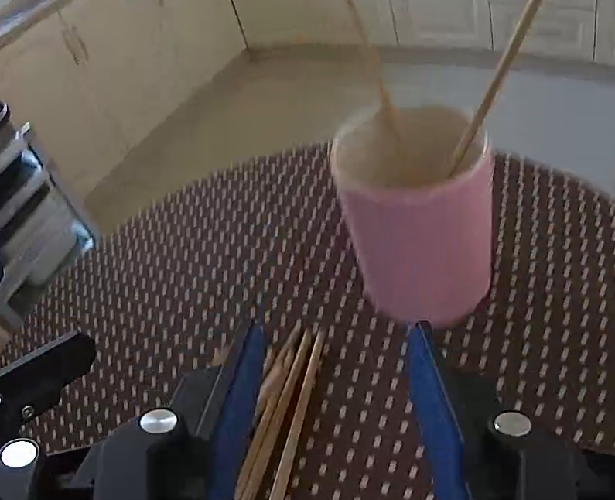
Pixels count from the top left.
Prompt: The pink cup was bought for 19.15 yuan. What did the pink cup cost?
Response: 19.15 yuan

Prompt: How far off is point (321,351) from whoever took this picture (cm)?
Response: Approx. 27.9 centimetres.

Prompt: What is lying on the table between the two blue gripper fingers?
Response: A few thin wooden sticks

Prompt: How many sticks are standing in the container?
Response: Two sticks

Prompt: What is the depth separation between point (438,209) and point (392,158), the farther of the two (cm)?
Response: Approx. 4.8 centimetres.

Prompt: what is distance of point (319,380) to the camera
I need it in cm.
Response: Approx. 26.8 centimetres.

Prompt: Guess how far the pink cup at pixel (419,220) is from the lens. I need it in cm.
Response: Approx. 20.5 centimetres.

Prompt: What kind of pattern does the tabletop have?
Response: It is dark brown with rows of small, pale dashes all over it.

